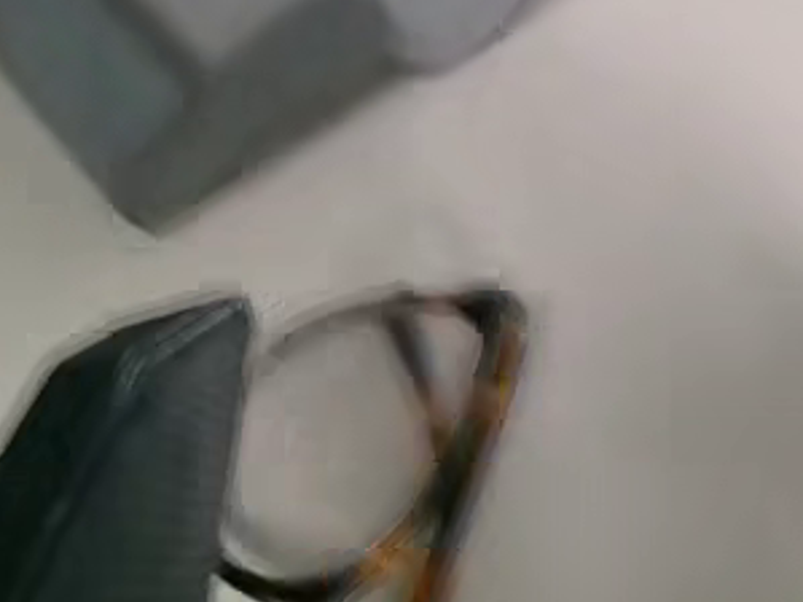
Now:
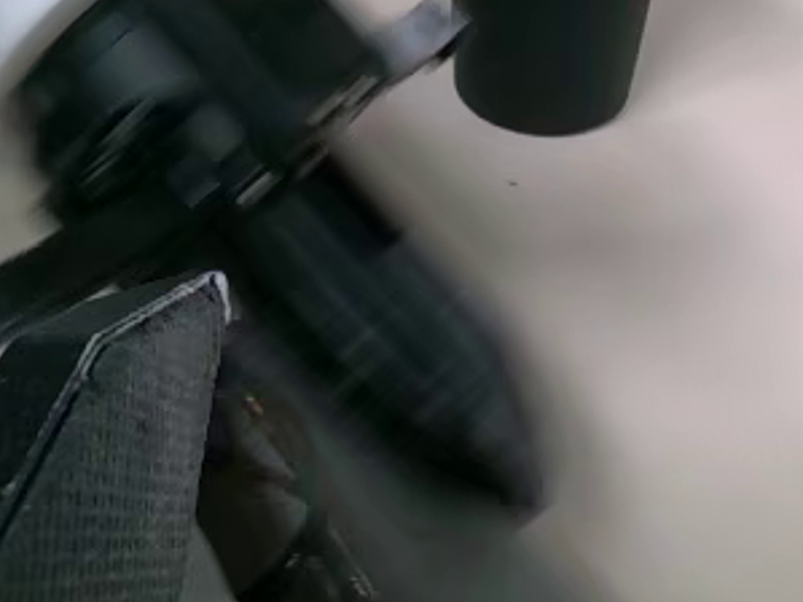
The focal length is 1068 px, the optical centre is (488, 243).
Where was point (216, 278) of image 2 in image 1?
on the gripper
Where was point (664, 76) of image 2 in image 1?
out of view
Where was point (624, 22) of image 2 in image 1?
out of view
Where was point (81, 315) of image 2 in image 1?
on the gripper
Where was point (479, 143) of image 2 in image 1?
out of view
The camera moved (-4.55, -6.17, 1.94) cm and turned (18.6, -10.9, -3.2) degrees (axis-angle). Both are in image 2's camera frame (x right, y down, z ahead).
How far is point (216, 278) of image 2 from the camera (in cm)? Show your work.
Match in image 1: it moves with the camera, so can't triangulate
Estimated depth ~ 10.1 cm
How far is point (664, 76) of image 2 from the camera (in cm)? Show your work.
Match in image 1: out of view, so can't triangulate
Estimated depth ~ 38.1 cm
